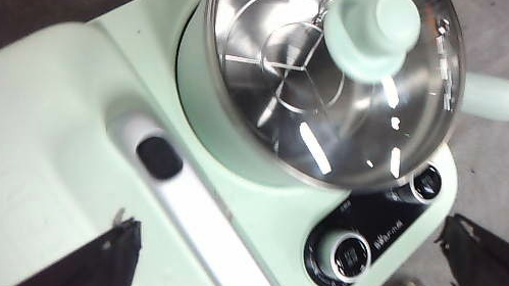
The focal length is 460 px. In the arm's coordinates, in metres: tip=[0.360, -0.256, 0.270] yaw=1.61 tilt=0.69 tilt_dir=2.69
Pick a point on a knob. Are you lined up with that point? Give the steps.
Knob: at (344, 251)
Where the gripper would land if it went straight down: (211, 232)
Gap right in the image ≈ 0.102 m
Gap up in the image ≈ -0.013 m
Image right, in the arm's axes = (cos(yaw), sin(yaw)) = (cos(1.61), sin(1.61)) = (-0.039, 0.999)
Image up, in the arm's axes = (-sin(yaw), cos(yaw)) = (-0.999, -0.039)
Move = gap right × image right + gap up × image up = 0.102 × (-0.039, 0.999) + (-0.013) × (-0.999, -0.039) = (0.009, 0.102) m
New position = tip + move = (0.360, -0.256) + (0.009, 0.102) = (0.369, -0.154) m
Distance to move = √(0.009² + 0.102²) = 0.102 m
Lined up (within 0.02 m)? 0.102 ≥ 0.02, so no
